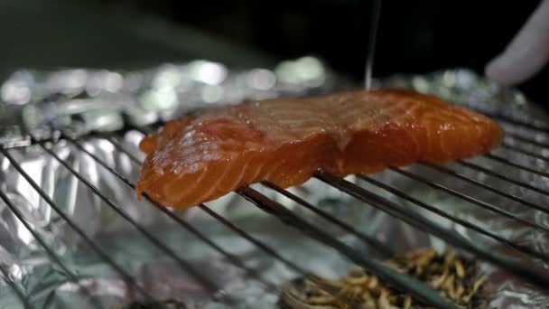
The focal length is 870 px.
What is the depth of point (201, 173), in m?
0.314
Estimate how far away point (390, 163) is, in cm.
36.0
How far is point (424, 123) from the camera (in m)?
0.359
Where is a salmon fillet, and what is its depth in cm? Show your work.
Pixel: (304, 141)
Endpoints: (144, 163), (494, 122)
Size in pixels = √((494 − 144)² + (163 − 122)²) = 352 px
Physical size ≈ 14.0 cm
Depth = focal length × physical size / size in pixels = 870 × 14.0 / 352 = 34.6 cm
